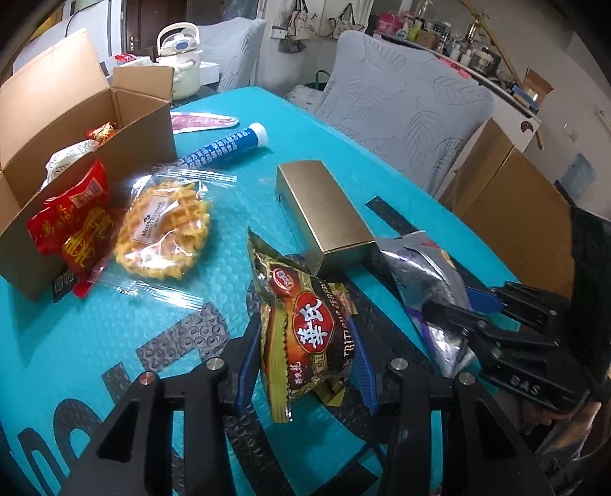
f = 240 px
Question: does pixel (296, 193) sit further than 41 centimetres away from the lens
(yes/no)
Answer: no

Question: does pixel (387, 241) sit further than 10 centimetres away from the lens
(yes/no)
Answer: yes

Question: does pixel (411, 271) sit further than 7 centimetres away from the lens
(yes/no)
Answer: yes

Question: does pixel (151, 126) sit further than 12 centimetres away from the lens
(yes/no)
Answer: yes

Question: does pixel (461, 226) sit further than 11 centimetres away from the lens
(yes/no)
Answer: yes

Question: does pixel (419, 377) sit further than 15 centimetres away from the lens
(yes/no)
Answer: no

